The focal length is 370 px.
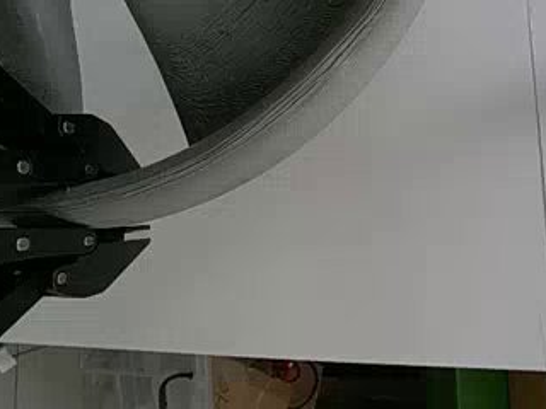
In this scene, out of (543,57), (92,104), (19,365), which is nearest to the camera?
(543,57)

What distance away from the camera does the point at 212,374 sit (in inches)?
28.09

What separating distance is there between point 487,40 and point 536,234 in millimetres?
196

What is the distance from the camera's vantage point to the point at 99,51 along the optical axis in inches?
19.67

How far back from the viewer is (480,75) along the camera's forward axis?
1.147 feet

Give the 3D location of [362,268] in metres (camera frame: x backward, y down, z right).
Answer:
(-0.369, 0.065, 0.091)

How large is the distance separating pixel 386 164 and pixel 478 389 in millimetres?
313

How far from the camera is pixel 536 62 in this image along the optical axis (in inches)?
13.17

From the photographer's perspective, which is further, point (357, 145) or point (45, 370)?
point (45, 370)

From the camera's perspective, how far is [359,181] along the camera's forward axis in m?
0.38

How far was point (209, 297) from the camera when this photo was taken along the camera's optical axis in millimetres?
418

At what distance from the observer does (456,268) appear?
1.121 feet

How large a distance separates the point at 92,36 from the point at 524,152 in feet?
1.76

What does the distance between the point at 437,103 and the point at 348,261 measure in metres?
0.18

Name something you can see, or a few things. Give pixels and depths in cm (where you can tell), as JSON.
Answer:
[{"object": "gray spoked wheel", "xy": [277, 128]}, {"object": "spoke", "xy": [226, 58], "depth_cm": 12.7}, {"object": "white panel", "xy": [377, 247], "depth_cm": 36.6}]

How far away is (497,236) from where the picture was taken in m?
0.33

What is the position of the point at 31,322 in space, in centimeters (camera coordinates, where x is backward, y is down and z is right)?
(-49.3, 15.4, -31.1)

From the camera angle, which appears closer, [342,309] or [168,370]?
[342,309]
